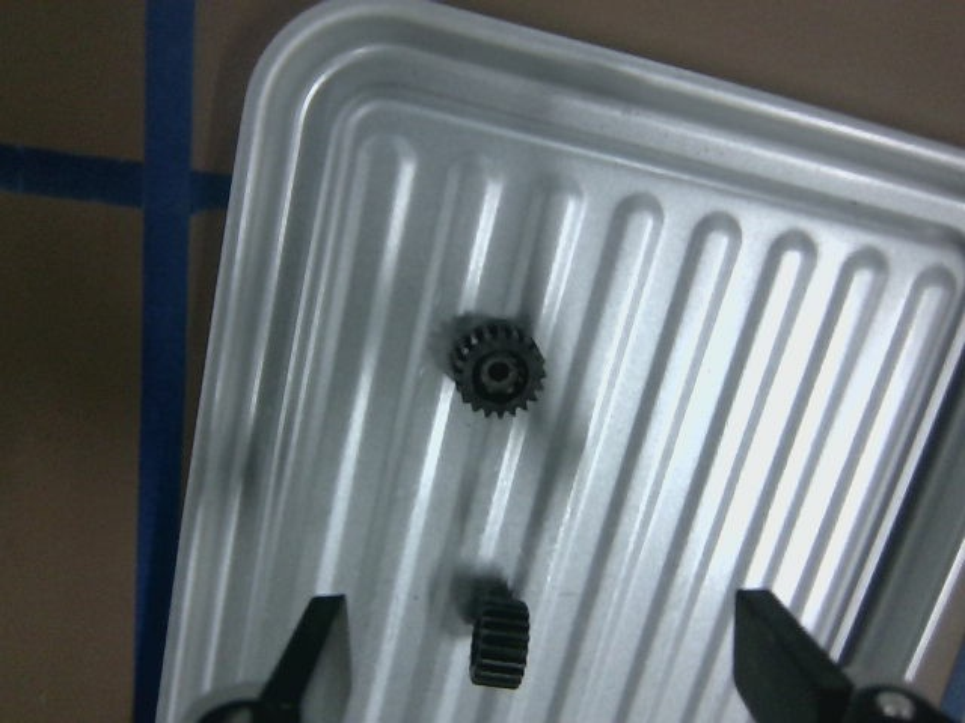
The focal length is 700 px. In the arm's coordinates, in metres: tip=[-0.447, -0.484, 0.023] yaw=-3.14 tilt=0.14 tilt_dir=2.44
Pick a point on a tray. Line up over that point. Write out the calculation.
Tray: pixel (347, 183)
Going straight down, the gripper lands at: (519, 559)
Error right in the image ≈ -0.039 m
Error up in the image ≈ 0.097 m
Image right, in the arm's axes = (cos(yaw), sin(yaw)) = (cos(-3.14), sin(-3.14)) = (-1.000, -0.002)
Image up, in the arm's axes = (-sin(yaw), cos(yaw)) = (0.002, -1.000)
Move = error right * image right + error up * image up = -0.039 * (-1.000, -0.002) + 0.097 * (0.002, -1.000) = (0.039, -0.097) m
Goal = tip + move = (-0.447, -0.484) + (0.039, -0.097) = (-0.408, -0.581) m
Distance to move = sqrt(0.039^2 + (-0.097)^2) = 0.105 m
Lined up to begin with (within 0.02 m)? 0.105 >= 0.02, so no
